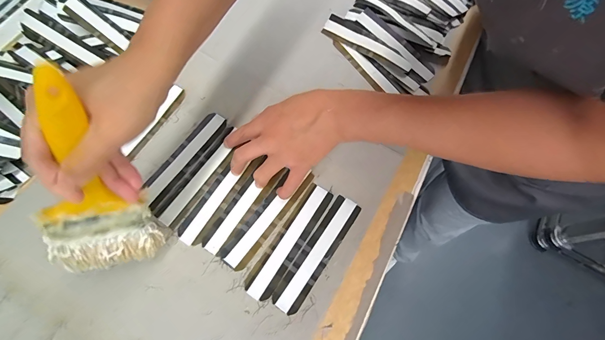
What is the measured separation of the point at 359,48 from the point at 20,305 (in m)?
0.505

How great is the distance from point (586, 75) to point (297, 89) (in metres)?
0.303

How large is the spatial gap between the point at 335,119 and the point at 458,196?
38.9 centimetres

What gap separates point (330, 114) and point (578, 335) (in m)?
1.369

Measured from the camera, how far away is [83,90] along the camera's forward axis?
206 mm

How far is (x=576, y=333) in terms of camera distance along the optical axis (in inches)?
42.89

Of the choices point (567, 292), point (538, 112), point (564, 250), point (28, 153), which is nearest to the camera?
point (28, 153)

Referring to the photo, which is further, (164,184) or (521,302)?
(521,302)

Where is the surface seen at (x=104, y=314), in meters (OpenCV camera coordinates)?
(-0.201, 0.147, 0.317)

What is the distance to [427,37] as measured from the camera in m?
0.457

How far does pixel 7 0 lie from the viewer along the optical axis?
1.493 feet

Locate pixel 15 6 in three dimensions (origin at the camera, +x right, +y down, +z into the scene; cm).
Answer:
(-41.8, -23.7, 45.2)

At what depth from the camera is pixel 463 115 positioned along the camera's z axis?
0.268 meters

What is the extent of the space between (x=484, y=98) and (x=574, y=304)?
1.282 m

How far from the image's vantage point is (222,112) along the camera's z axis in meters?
0.408

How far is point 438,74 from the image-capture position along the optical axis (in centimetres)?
44.3

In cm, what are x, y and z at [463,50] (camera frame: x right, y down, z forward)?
(24.4, -18.0, 46.9)

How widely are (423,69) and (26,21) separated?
21.48 inches

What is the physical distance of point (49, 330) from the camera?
12.20 inches

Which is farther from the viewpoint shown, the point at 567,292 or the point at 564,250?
the point at 567,292

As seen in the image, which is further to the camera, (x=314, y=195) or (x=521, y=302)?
(x=521, y=302)

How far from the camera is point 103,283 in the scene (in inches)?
12.80

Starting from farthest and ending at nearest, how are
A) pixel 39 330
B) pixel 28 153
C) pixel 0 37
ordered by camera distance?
1. pixel 0 37
2. pixel 39 330
3. pixel 28 153
